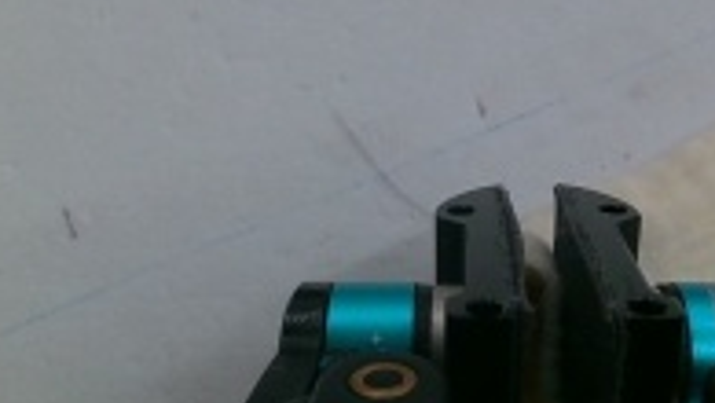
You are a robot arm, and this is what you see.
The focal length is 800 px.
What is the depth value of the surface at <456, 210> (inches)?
3.7 inches
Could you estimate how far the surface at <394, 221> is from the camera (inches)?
4.8 inches
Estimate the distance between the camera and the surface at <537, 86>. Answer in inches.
5.4 inches
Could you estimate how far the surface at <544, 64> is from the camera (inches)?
5.5 inches
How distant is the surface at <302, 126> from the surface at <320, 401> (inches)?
2.7 inches
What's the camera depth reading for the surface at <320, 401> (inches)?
2.6 inches
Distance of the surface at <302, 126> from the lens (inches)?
5.1 inches
